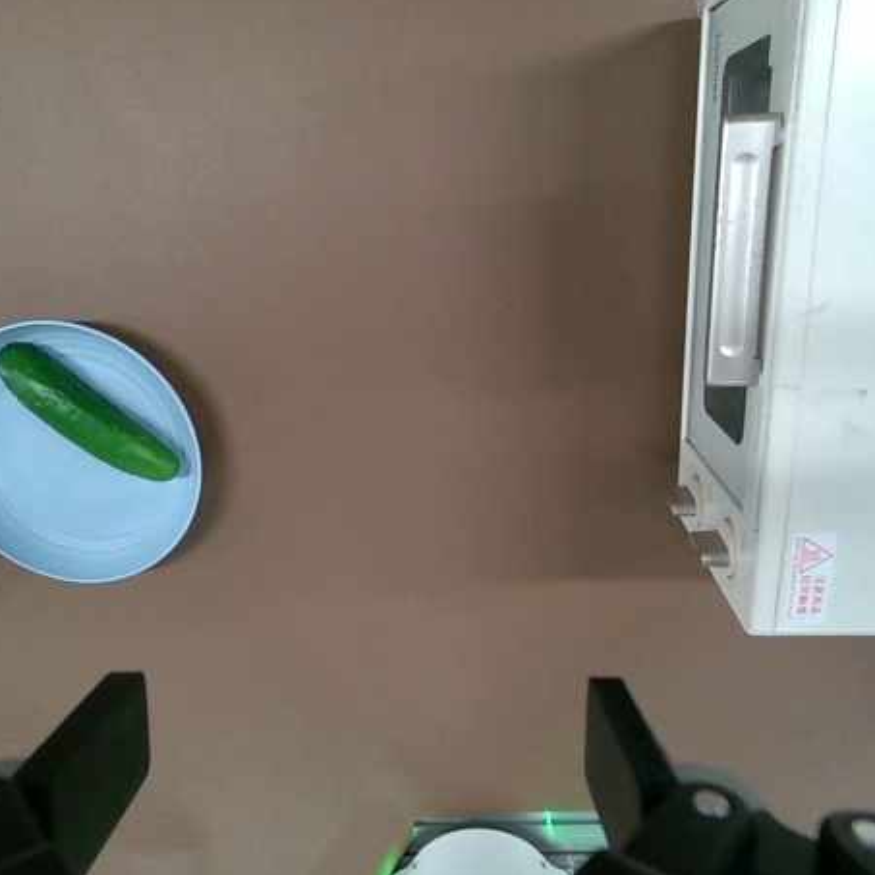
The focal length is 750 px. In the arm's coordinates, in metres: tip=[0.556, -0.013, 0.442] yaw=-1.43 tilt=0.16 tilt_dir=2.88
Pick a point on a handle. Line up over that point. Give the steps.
Handle: pixel (752, 136)
Where the gripper would land: (452, 333)
Gap right in the image ~ 0.153 m
Gap up in the image ~ 0.124 m
Image right, in the arm's axes = (cos(yaw), sin(yaw)) = (cos(-1.43), sin(-1.43)) = (0.140, -0.990)
Image up, in the arm's axes = (-sin(yaw), cos(yaw)) = (0.990, 0.140)
Move = gap right * image right + gap up * image up = 0.153 * (0.140, -0.990) + 0.124 * (0.990, 0.140) = (0.144, -0.134) m
Goal = tip + move = (0.556, -0.013) + (0.144, -0.134) = (0.700, -0.147) m
Length of the move = sqrt(0.144**2 + (-0.134)**2) = 0.197 m
Lined up before the move (within 0.02 m)? 0.197 >= 0.02, so no
